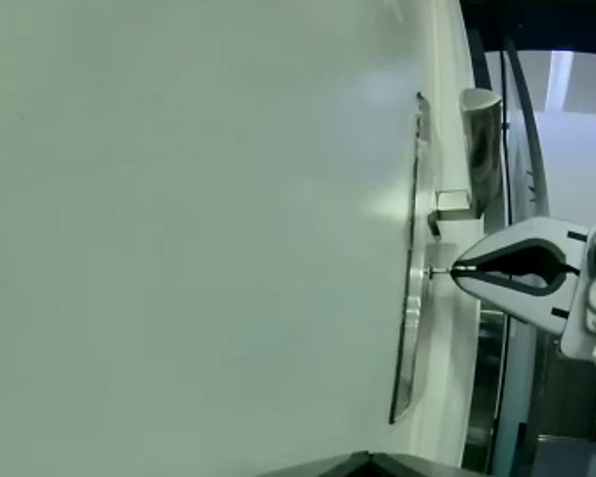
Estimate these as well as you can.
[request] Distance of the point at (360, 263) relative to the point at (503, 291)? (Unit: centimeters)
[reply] 13 cm
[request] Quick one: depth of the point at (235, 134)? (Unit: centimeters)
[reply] 8 cm
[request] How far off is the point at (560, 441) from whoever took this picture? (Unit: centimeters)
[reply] 126 cm
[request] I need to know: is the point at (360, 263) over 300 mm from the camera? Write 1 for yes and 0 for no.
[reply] 0
